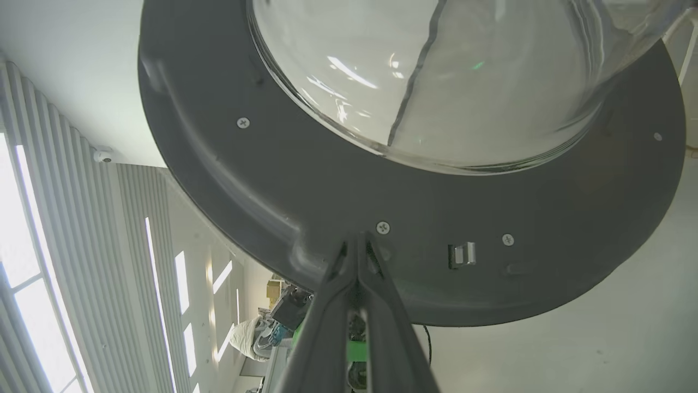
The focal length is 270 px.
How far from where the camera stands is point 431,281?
0.126 metres

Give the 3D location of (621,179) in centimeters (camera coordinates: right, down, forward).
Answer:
(16.2, -0.9, 15.3)

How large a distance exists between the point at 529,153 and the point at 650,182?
0.252 feet

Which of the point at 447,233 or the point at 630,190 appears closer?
the point at 447,233

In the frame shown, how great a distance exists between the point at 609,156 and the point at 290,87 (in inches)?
7.54

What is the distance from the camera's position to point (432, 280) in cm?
12.6

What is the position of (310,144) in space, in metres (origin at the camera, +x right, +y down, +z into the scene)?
(-0.020, -0.026, 0.140)

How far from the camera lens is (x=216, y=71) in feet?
0.471

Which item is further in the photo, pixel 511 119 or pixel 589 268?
pixel 511 119

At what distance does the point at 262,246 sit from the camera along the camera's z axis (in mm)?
126

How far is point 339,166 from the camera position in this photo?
0.451ft

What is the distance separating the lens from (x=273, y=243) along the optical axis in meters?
0.127

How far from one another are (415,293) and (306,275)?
5.1cm

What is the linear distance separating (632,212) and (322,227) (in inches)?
7.26

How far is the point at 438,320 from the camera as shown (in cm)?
12.3

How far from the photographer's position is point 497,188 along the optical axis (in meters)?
0.145

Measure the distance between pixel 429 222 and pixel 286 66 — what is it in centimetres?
11.5

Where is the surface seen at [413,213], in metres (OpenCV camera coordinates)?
(0.032, 0.009, 0.134)

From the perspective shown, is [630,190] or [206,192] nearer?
[206,192]

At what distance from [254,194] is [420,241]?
3.27 inches

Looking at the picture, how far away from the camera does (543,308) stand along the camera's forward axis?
131mm
